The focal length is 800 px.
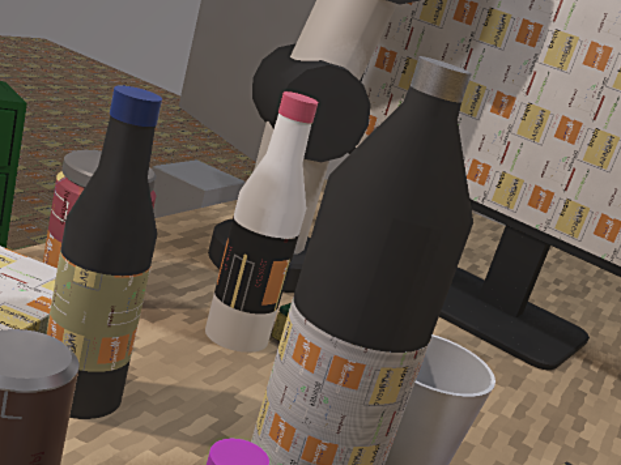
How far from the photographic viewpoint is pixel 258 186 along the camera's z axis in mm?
686

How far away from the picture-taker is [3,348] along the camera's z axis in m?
0.39

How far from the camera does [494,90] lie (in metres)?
0.94

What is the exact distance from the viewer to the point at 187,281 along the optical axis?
837 mm

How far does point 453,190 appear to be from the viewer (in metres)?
0.43

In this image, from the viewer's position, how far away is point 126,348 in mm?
573

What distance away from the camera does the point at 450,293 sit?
3.234 ft

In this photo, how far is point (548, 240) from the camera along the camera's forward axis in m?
0.92

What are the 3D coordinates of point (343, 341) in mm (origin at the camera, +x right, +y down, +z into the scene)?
(18, 61, 446)
